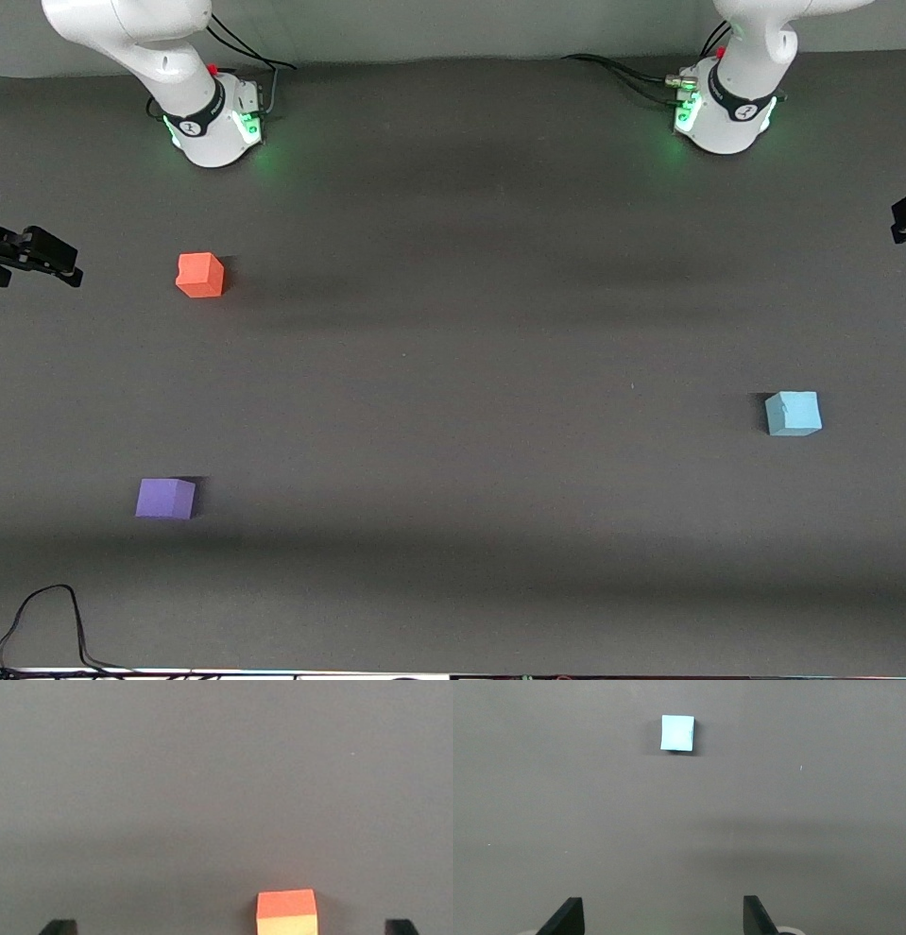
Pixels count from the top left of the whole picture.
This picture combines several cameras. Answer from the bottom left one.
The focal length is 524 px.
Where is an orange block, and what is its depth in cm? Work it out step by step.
Pixel: (287, 932)
Edge pixels: (256, 934), (318, 930)
Size in the image = sqrt((318 - 256)**2 + (934 - 930)**2) = 62 px
Real size ~ 6.3 cm
Distance from the camera = focal length * real size / size in the image = 524 * 6.3 / 62 = 53.2 cm
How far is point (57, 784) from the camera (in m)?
0.569
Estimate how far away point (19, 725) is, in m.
0.560
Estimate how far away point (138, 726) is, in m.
0.555
